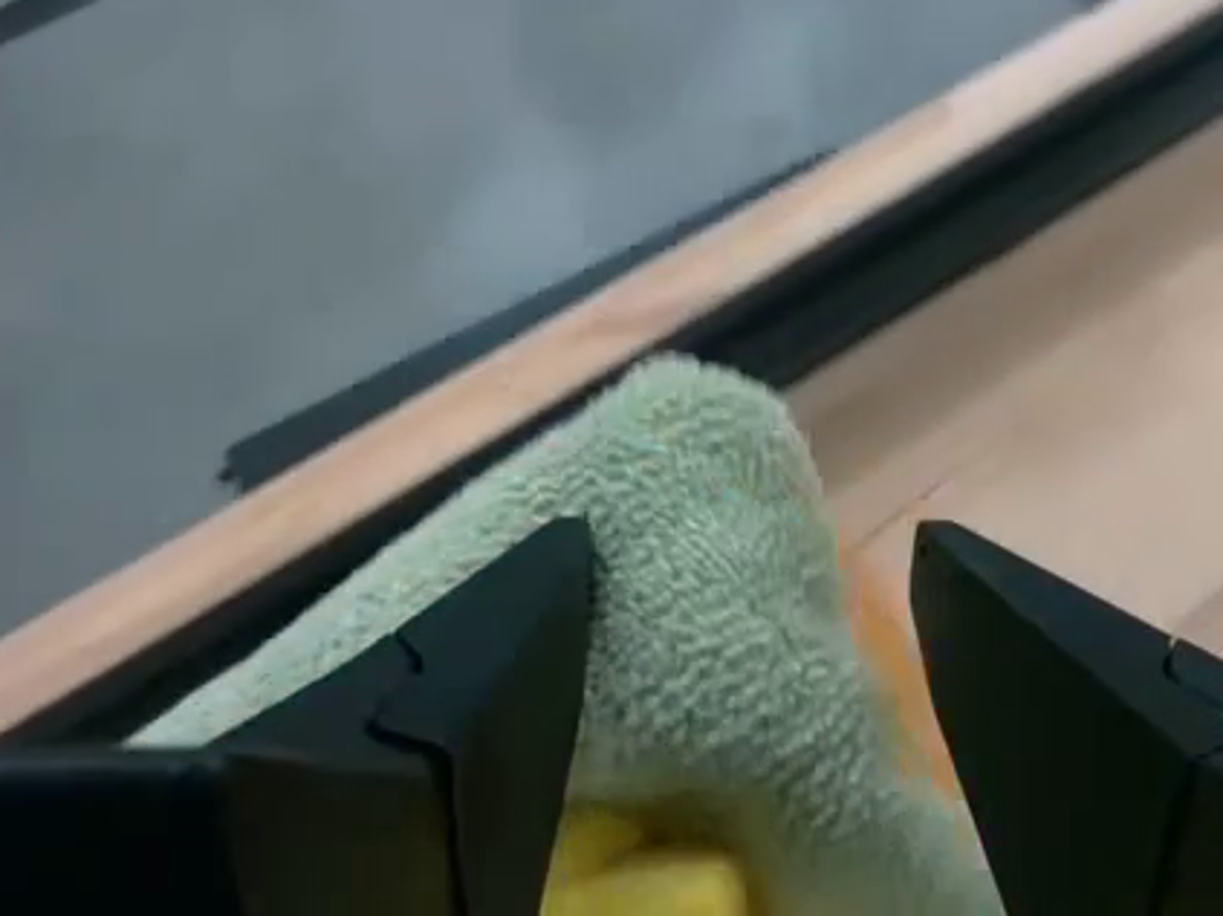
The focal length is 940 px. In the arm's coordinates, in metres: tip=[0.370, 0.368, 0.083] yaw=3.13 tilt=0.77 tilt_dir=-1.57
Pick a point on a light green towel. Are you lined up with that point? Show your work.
Light green towel: at (692, 585)
Going straight down, the gripper lands at: (769, 567)
Gap right in the image ≈ -0.009 m
Gap up in the image ≈ -0.004 m
Image right, in the arm's axes = (cos(yaw), sin(yaw)) = (cos(3.13), sin(3.13)) = (-1.000, 0.012)
Image up, in the arm's axes = (-sin(yaw), cos(yaw)) = (-0.012, -1.000)
Move = gap right × image right + gap up × image up = -0.009 × (-1.000, 0.012) + (-0.004) × (-0.012, -1.000) = (0.009, 0.004) m
New position = tip + move = (0.370, 0.368) + (0.009, 0.004) = (0.379, 0.372) m
Length of the move = √(0.009² + 0.004²) = 0.010 m
Lined up (within 0.02 m)? 0.010 < 0.02, so yes
